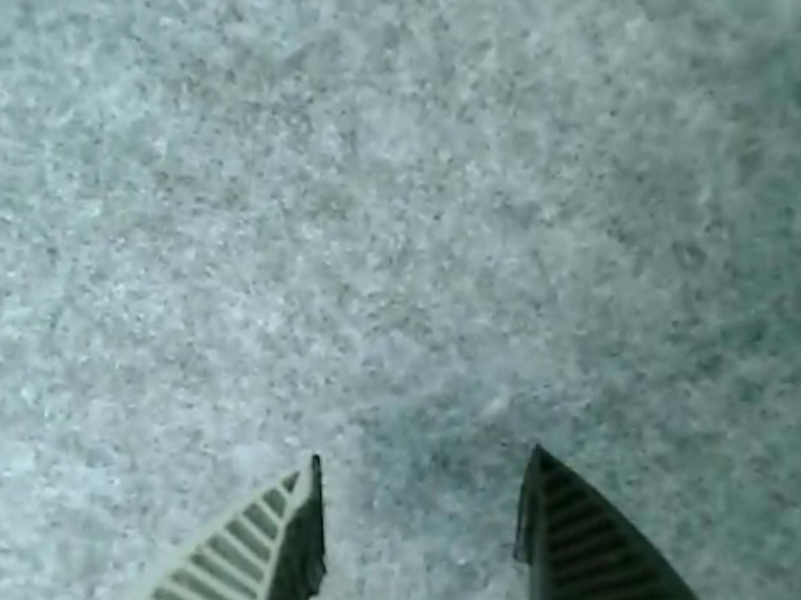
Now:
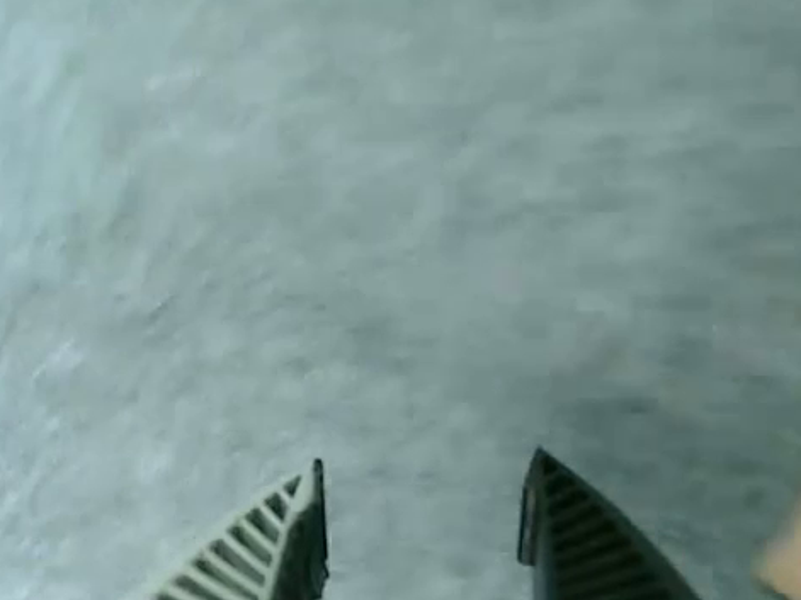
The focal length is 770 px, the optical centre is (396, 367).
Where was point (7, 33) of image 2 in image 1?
out of view
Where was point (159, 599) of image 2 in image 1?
on the gripper
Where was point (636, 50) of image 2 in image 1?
out of view
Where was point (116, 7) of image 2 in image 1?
out of view
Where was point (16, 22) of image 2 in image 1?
out of view
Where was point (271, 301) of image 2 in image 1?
[480, 143]
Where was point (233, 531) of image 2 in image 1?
on the gripper
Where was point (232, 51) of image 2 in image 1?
out of view
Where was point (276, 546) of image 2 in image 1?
on the gripper
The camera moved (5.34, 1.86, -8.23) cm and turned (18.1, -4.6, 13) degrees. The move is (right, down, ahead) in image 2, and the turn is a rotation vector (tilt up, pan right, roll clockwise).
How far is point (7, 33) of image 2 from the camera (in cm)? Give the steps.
Same point in image 1: out of view, so can't triangulate
Depth by eye ≈ 23.1 cm
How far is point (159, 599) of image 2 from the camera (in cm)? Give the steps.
Same point in image 1: it moves with the camera, so can't triangulate
Depth by eye ≈ 9.2 cm
